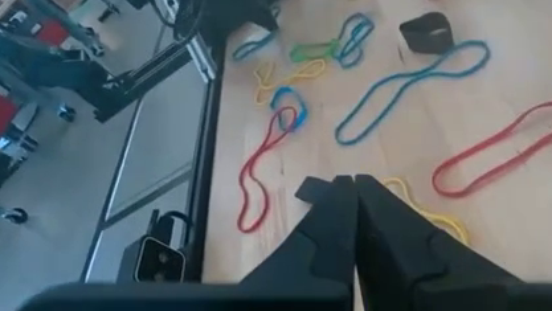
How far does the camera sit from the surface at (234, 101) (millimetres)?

~535 mm.

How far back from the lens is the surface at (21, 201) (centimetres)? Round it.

~361 cm.

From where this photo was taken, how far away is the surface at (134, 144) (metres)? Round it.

~2.91 m.

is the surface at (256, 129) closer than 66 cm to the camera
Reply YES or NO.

YES.

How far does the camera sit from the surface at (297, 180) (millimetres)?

~372 mm.

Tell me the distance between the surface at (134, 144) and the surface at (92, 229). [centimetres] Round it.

~63 cm.

